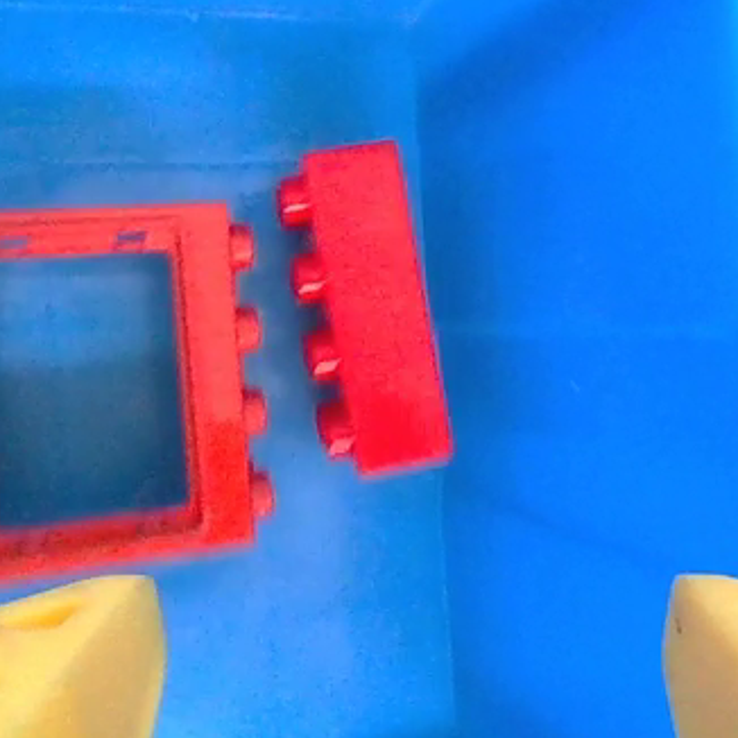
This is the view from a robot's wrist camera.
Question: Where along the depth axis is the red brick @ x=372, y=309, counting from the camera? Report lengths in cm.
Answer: Approx. 17.5 cm.

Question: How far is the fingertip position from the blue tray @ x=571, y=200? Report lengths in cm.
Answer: Approx. 8.2 cm.

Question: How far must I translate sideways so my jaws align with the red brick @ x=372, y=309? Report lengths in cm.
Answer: 0.8 cm to the left.

